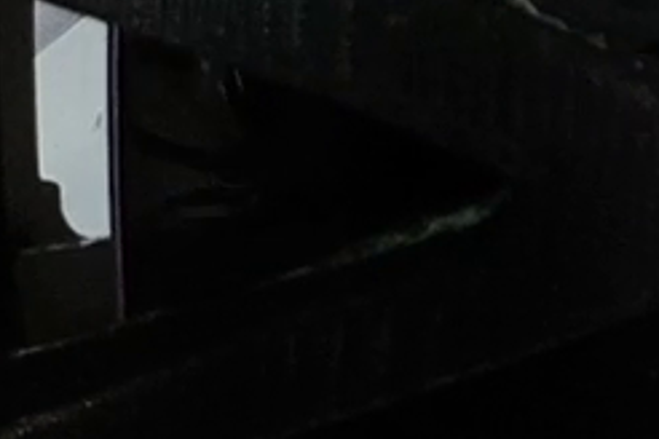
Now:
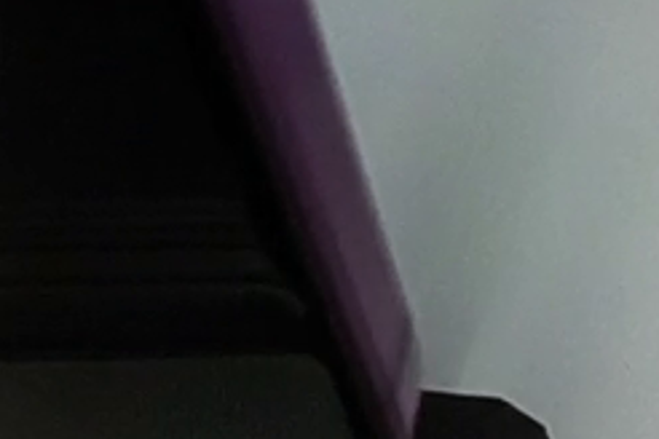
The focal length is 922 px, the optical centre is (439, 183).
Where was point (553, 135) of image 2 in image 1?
out of view
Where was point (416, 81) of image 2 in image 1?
out of view
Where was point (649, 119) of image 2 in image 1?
out of view
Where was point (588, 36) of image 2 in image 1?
out of view
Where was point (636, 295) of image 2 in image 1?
out of view
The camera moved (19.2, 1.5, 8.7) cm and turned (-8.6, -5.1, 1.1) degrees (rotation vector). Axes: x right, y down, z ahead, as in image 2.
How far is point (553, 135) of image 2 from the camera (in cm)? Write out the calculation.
Match in image 1: out of view, so can't triangulate
Depth: about 40.6 cm
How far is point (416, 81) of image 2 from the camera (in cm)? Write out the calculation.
Match in image 1: out of view, so can't triangulate
Depth: about 42.7 cm
